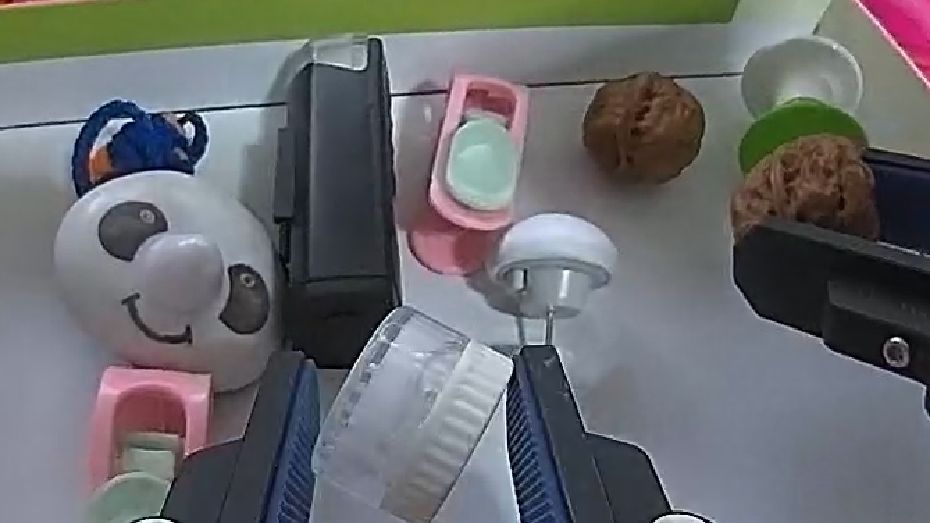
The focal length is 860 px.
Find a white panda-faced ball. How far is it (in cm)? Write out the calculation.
Pixel: (167, 267)
Edges: (56, 238), (279, 306)
Apparent size = sqrt((279 - 56)**2 + (306 - 238)**2) = 233 px
Real size ~ 4.1 cm
Distance from the camera = focal length * real size / apparent size = 860 * 4.1 / 233 = 15.1 cm
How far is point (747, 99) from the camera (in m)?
0.215
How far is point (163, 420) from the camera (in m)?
0.127
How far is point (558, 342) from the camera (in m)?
0.168
